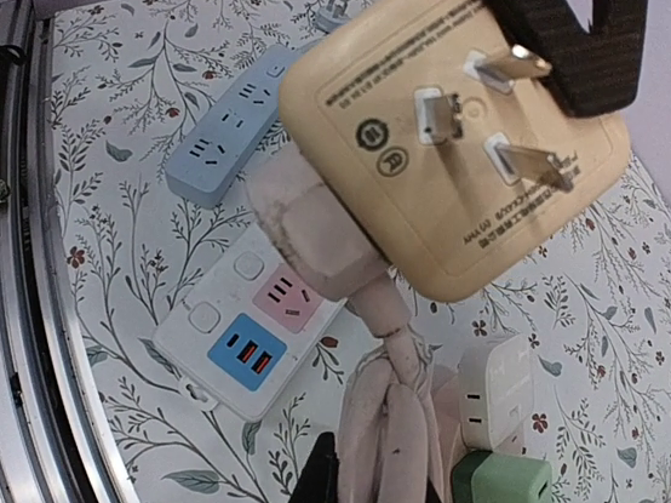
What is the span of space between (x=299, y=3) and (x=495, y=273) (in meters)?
0.469

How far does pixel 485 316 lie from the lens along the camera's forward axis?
0.308 meters

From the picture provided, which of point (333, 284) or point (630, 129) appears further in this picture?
point (630, 129)

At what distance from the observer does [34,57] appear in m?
0.323

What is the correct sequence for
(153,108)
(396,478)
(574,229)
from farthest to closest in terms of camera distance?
(574,229)
(153,108)
(396,478)

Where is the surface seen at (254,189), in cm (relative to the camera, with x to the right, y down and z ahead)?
(-1.6, -1.2, 8.0)

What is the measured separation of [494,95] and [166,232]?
25.4cm

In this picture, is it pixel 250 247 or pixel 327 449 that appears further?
pixel 250 247

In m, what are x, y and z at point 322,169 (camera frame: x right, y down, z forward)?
(-0.002, -0.014, 0.071)

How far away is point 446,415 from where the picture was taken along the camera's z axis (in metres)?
0.189

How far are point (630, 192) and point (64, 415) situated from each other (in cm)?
64.0

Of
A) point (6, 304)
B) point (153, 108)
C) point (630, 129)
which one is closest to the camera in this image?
point (6, 304)

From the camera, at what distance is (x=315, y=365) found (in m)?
0.260

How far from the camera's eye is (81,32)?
0.331 meters

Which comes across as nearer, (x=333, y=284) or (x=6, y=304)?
(x=333, y=284)

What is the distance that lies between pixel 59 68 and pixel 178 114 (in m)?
0.144

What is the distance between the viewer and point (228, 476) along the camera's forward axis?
216 millimetres

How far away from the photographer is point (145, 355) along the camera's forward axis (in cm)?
23.4

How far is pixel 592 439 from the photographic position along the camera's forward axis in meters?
0.282

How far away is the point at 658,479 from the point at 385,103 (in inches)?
17.77

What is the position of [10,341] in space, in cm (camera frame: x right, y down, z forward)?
(-21.4, 6.0, 20.9)

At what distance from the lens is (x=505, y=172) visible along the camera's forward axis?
0.068m

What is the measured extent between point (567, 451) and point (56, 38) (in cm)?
61.1
